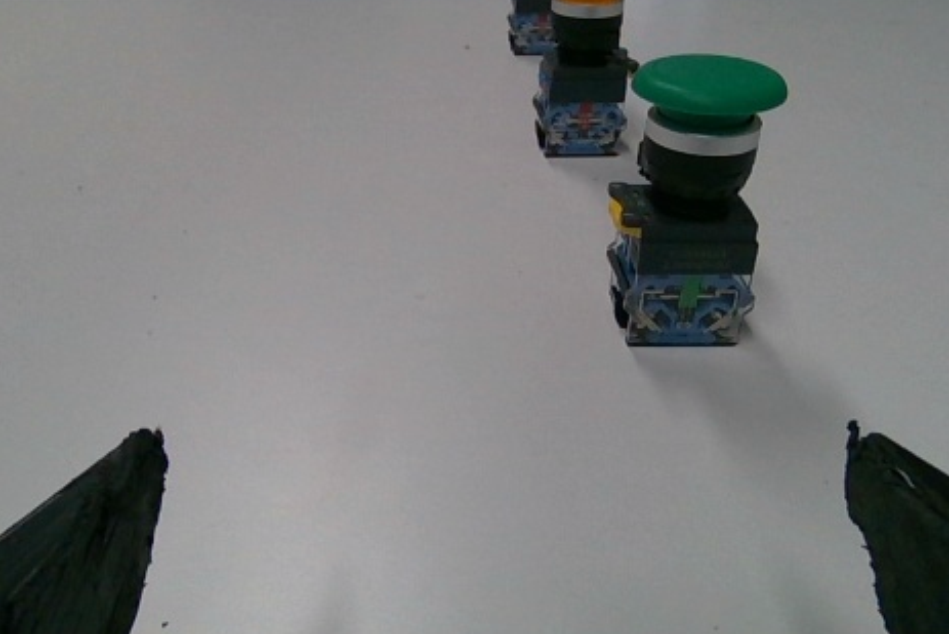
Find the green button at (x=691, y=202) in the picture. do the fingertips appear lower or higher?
lower
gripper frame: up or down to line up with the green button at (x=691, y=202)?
down
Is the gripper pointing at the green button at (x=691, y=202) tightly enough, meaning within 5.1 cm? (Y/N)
N
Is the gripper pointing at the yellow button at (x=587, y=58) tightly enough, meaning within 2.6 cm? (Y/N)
N
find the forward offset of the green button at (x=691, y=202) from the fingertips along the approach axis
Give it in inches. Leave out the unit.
4.8
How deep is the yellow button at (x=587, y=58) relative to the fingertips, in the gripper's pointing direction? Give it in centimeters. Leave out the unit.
25.9
